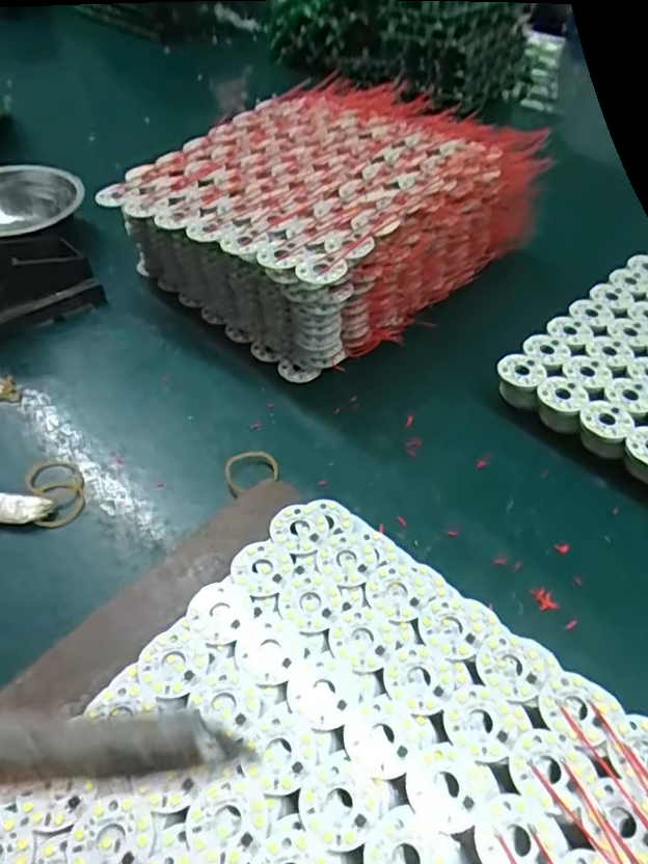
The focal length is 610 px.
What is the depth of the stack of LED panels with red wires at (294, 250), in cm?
49.8
